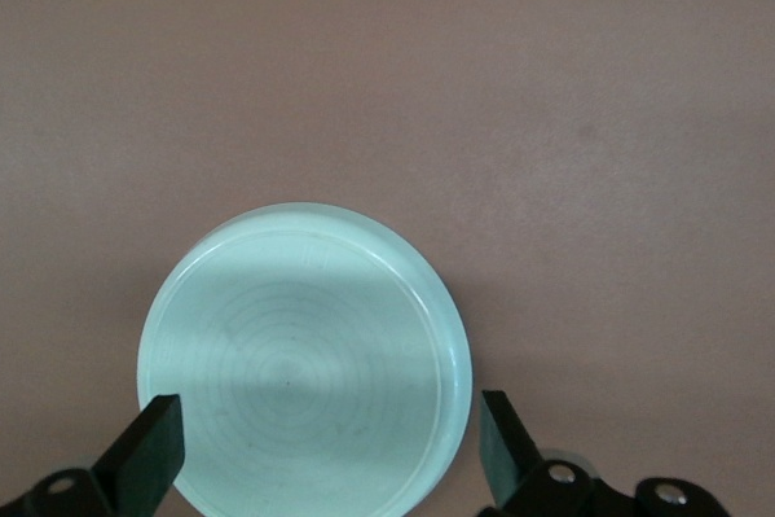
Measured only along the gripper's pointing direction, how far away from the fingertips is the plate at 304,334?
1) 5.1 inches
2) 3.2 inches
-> 2
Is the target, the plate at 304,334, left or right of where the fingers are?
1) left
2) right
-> 1
